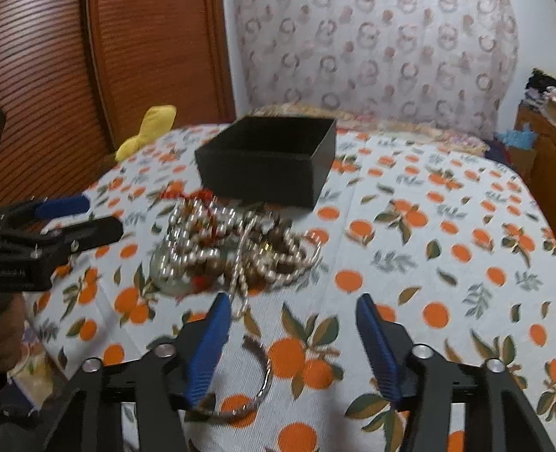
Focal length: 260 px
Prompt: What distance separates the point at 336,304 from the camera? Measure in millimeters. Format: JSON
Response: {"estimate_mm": 174}

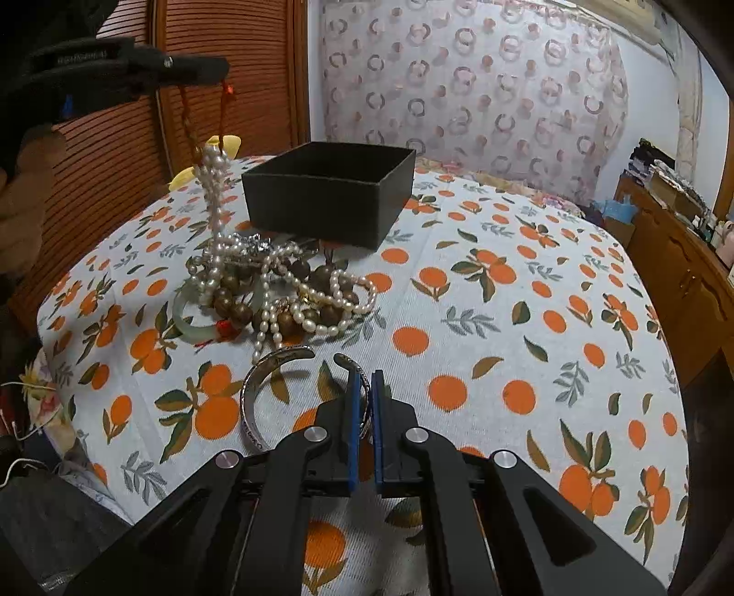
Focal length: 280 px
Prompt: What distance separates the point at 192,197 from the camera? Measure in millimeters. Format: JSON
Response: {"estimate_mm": 334}

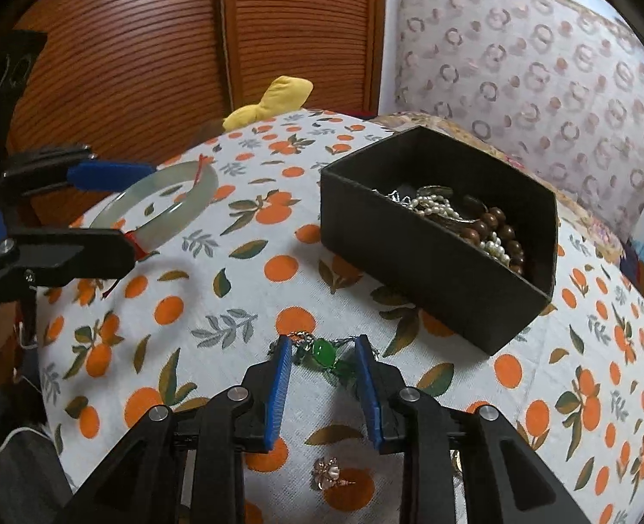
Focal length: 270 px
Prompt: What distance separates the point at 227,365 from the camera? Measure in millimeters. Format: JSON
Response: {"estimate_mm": 121}

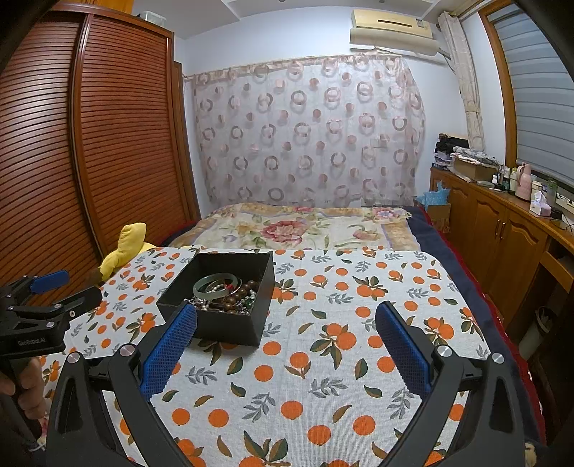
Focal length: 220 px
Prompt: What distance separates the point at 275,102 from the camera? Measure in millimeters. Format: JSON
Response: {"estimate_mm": 1791}

